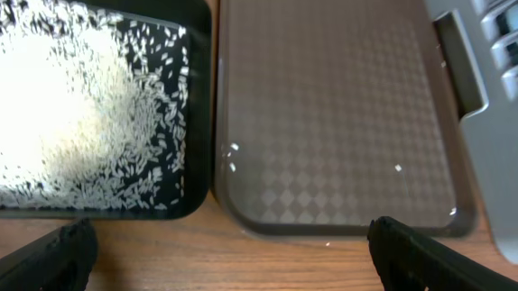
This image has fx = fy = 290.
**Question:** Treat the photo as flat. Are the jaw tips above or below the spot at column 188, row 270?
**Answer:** above

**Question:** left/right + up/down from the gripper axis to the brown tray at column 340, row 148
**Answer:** 11.0 centimeters right, 7.5 centimeters down

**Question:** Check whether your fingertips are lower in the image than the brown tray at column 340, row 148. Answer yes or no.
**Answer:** yes

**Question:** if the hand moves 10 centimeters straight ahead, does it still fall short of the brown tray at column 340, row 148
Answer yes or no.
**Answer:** yes

